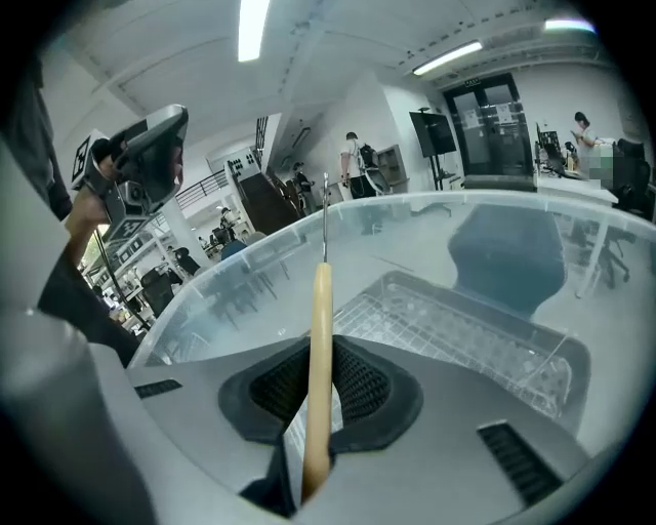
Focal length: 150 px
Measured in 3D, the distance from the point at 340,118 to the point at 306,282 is 375 cm.
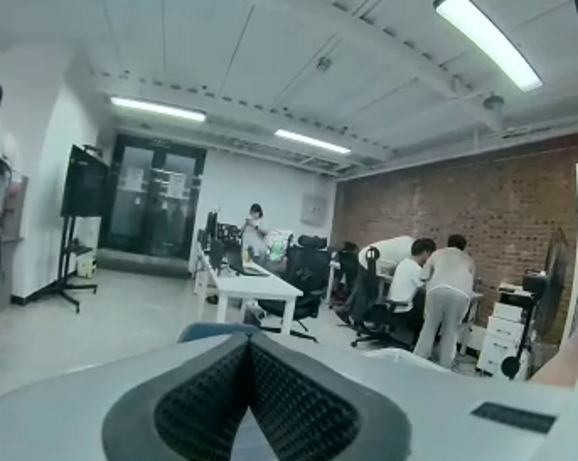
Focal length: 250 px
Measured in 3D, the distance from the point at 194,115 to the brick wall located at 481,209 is 374 cm.
